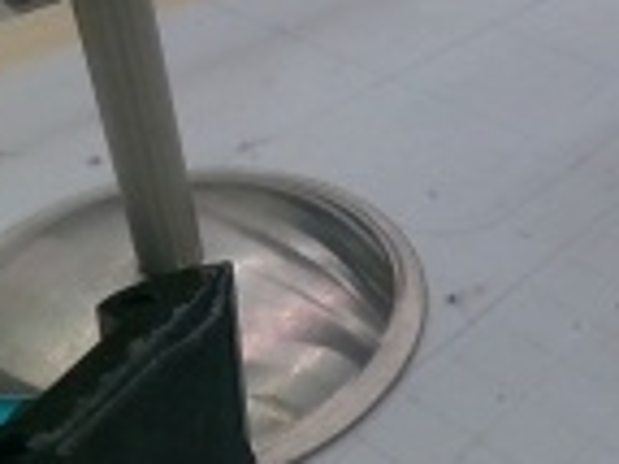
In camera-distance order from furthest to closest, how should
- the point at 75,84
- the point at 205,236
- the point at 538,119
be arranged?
the point at 75,84 > the point at 538,119 > the point at 205,236

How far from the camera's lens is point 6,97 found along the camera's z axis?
0.420m

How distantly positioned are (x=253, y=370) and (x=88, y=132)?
15.7cm

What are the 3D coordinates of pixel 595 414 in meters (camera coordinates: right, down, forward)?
(0.078, 0.050, 0.247)

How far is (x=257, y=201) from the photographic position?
1.113ft

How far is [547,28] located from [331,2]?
0.357 feet

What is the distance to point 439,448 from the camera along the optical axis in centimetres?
24.4

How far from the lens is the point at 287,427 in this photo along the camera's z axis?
25.4 centimetres

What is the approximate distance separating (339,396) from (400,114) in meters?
0.159

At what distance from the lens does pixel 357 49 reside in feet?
1.423

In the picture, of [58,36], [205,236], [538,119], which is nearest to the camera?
[205,236]

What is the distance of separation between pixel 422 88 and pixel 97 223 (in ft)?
0.479

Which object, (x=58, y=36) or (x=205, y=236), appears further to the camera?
(x=58, y=36)

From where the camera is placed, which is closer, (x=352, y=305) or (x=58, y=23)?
(x=352, y=305)

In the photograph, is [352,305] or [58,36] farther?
[58,36]

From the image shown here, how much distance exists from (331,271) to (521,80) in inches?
5.90

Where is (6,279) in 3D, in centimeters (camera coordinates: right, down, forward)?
(-9.0, 1.5, 31.4)

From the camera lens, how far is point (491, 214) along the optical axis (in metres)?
0.325

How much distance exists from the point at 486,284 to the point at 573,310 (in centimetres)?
2.9

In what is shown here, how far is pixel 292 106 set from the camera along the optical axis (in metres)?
0.397

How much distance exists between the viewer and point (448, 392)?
0.260m

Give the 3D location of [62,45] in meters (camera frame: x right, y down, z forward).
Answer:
(-0.106, -0.083, 0.457)

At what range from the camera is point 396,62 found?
1.381 ft
